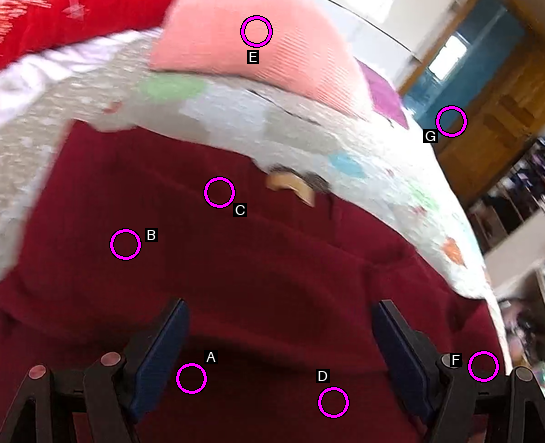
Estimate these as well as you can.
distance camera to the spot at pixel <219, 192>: 0.229m
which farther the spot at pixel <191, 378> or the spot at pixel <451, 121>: The spot at pixel <451, 121>
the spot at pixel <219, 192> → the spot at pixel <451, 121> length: 3.518m
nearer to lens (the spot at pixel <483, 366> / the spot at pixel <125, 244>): The spot at pixel <125, 244>
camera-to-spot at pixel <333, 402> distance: 0.155m
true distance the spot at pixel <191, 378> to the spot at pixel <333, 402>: 0.094m
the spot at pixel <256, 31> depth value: 0.342m
